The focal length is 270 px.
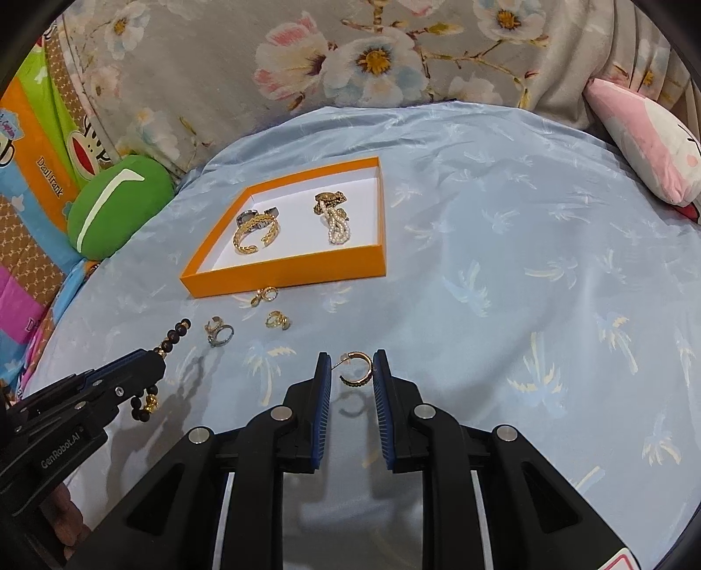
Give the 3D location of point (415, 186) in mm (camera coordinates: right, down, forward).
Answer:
(79, -135, 315)

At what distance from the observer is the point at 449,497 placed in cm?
4.6

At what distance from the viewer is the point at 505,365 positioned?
14.1 cm

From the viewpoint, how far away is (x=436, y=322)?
0.18 meters

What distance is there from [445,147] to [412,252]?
0.852 feet

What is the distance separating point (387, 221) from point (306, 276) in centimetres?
10.9

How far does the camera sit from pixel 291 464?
0.209ft

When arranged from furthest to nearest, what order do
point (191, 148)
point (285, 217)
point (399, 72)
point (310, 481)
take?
1. point (191, 148)
2. point (399, 72)
3. point (285, 217)
4. point (310, 481)

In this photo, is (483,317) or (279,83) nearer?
(483,317)

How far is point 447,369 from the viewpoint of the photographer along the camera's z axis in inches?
5.99

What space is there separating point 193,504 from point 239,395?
13.8 cm

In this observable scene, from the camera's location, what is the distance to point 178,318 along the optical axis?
24.4 cm

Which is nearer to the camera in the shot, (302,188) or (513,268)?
(513,268)

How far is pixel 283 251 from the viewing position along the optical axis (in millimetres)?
282

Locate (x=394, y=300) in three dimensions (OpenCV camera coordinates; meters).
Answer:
(0.031, 0.004, 0.200)

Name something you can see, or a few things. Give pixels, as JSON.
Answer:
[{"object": "silver ring", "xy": [221, 336]}, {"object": "gold hoop earring", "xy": [357, 368]}]

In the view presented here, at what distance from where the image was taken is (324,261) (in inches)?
8.40

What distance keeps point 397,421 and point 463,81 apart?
64.7cm
